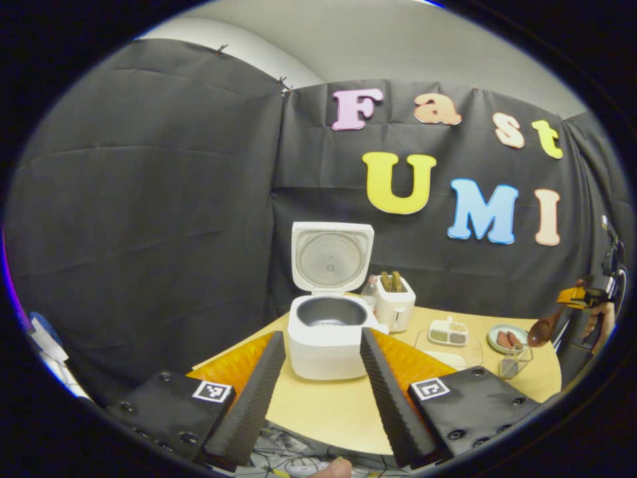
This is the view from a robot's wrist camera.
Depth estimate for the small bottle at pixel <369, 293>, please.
Approximately 0.749 m
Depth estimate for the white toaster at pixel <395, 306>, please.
Approximately 0.688 m
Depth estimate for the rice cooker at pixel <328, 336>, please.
Approximately 0.437 m
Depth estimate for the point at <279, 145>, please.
Approximately 1.249 m
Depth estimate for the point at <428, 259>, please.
Approximately 0.957 m
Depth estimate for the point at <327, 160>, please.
Approximately 1.122 m
